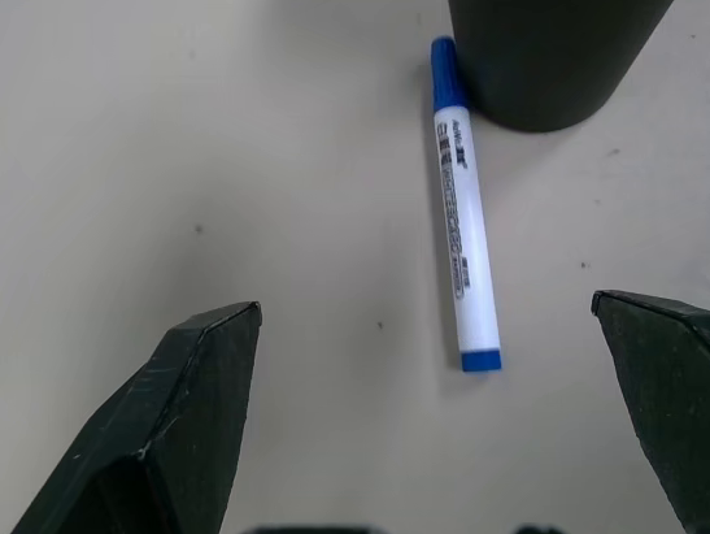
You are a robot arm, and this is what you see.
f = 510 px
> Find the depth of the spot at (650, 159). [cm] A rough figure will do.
Maybe 17 cm.
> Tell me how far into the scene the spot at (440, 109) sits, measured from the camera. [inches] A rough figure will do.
Close to 7 in.
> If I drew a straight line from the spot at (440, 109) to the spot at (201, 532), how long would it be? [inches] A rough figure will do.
About 6 in.
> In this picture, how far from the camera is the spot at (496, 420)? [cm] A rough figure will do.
17 cm.
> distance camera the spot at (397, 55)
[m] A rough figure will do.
Estimated at 0.20 m.
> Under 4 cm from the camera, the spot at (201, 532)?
No
